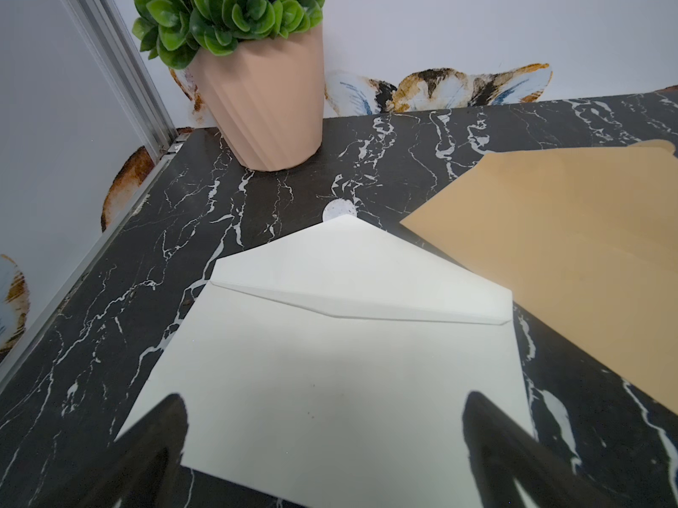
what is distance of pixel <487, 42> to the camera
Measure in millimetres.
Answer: Around 343 mm.
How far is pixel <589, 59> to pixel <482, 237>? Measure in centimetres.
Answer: Around 30.6 cm.
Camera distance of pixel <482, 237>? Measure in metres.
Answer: Around 0.229 m.
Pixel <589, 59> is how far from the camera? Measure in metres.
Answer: Around 0.352 m.
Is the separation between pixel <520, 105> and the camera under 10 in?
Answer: No.
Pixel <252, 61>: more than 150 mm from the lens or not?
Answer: Yes.
